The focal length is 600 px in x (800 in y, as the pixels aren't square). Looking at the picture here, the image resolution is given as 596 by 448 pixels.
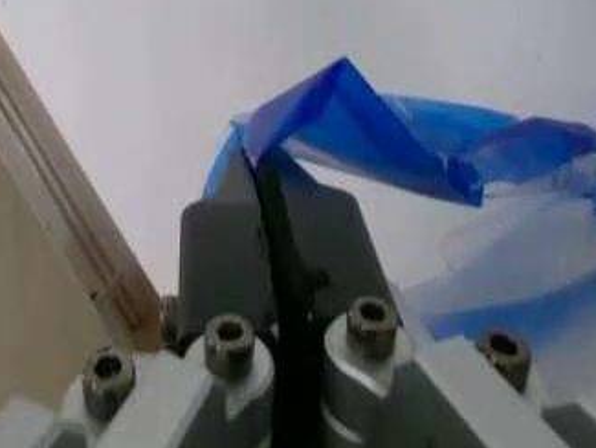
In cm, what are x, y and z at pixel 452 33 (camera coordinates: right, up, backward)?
(12.5, 11.8, -51.2)

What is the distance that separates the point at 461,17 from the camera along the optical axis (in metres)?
0.50

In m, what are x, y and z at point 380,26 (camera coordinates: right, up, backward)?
(0.071, 0.132, -0.541)

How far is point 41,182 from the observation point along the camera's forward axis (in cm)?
317.3

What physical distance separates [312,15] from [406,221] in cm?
17.6

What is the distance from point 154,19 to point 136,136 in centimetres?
15.5

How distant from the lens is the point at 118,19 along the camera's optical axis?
2.321 ft

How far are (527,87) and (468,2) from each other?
6.8 centimetres

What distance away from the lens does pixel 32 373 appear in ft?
6.16

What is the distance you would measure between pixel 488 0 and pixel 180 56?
0.34m

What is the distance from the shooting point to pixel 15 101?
10.041 ft

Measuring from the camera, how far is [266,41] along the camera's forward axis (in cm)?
61.1

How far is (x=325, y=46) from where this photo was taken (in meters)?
0.58

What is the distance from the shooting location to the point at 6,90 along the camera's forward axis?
3048 mm

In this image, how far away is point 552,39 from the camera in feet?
1.55

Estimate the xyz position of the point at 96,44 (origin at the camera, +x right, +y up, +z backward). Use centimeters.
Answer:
(-26.6, 17.8, -74.8)
